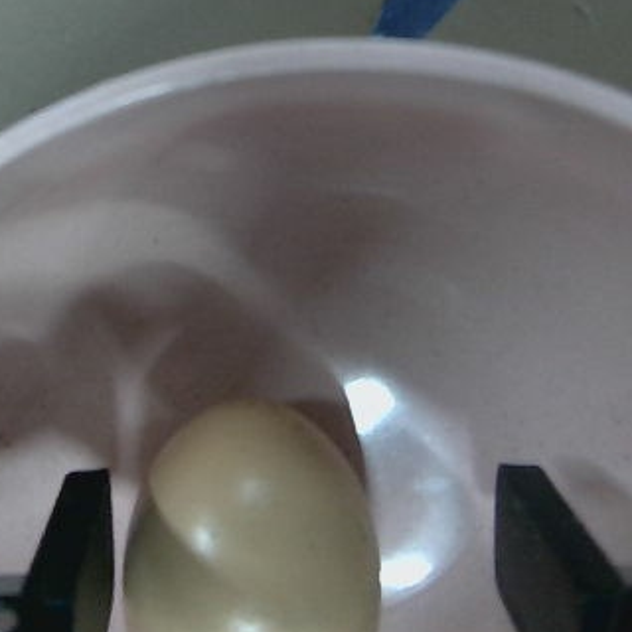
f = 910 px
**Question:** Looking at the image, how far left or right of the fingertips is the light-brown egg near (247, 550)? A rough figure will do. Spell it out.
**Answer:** one centimetre to the left

